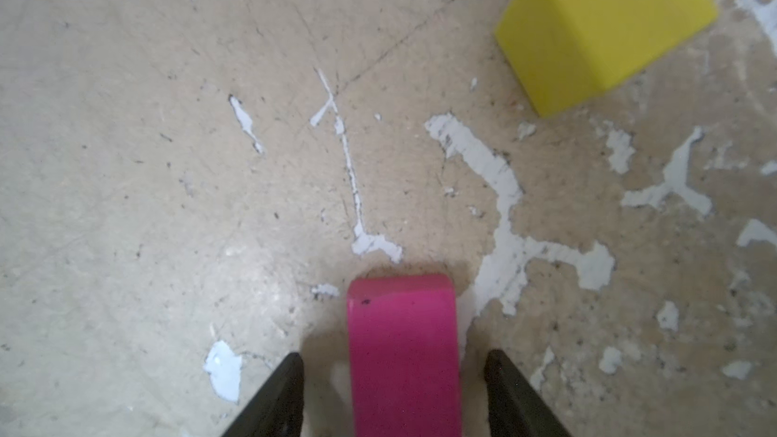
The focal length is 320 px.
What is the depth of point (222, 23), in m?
0.098
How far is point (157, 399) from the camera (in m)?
0.099
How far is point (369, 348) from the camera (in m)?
0.084
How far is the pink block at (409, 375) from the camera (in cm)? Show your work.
True span ≈ 2.8 cm
Endpoints: (351, 379), (458, 373)
Span in the image = √((458 - 351)² + (379 - 373)²) = 107 px
Depth = focal length × true span / span in the image = 320 × 2.8 / 107 = 8.4 cm
